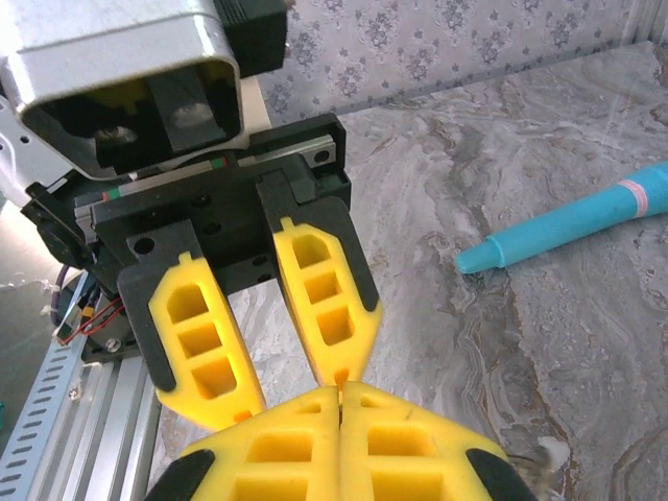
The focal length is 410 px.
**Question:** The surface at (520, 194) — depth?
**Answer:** 44.1 centimeters.

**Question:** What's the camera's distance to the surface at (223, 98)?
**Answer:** Around 9.9 centimeters.

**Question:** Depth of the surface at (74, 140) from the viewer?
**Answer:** Roughly 9.4 centimeters from the viewpoint.

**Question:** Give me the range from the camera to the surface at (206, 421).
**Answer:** Approximately 11.2 centimeters.

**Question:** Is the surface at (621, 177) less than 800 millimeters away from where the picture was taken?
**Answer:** yes

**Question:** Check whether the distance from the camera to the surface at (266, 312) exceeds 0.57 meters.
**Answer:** no

